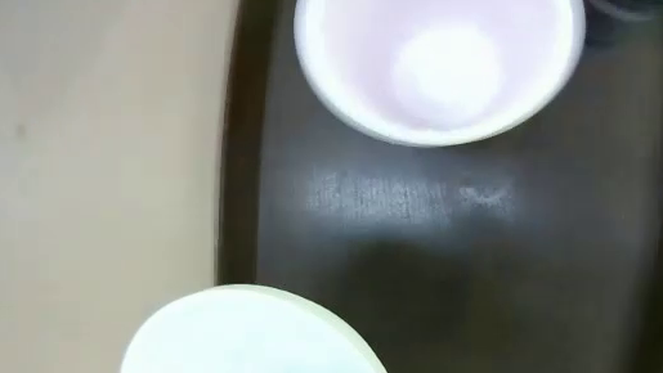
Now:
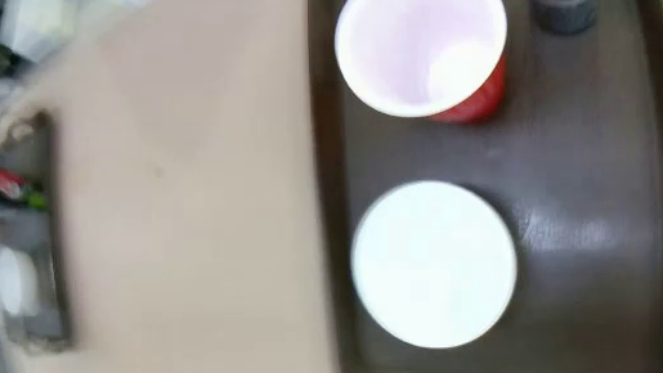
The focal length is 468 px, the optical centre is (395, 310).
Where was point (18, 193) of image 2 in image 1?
out of view
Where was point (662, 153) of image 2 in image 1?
[662, 213]
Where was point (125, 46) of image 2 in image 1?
out of view
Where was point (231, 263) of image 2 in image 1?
[91, 262]
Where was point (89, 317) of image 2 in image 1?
out of view
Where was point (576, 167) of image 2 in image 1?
[560, 212]
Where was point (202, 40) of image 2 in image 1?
out of view
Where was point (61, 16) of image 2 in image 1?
out of view
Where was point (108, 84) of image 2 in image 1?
out of view
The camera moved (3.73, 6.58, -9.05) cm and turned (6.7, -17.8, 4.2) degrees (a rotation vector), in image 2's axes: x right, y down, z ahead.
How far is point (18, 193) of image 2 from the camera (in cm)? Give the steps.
Match in image 1: out of view, so can't triangulate
Depth by eye ≈ 59.0 cm
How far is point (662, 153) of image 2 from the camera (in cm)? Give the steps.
Match in image 1: (662, 213)
Lens distortion: too large to triangulate
Depth by eye ≈ 28.7 cm
